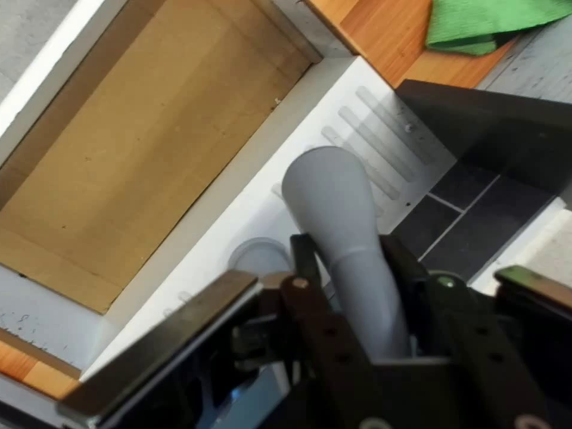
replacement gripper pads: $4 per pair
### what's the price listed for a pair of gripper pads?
$4 per pair

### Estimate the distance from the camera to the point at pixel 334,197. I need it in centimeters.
Looks like 17.7 centimetres.

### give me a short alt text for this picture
robot gripper holding a flared grey object

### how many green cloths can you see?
there is one green cloth.

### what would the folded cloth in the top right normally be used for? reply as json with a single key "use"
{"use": "wiping and cleaning surfaces"}

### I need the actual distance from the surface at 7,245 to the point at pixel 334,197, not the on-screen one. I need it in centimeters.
Best guess: 32.8 centimetres.

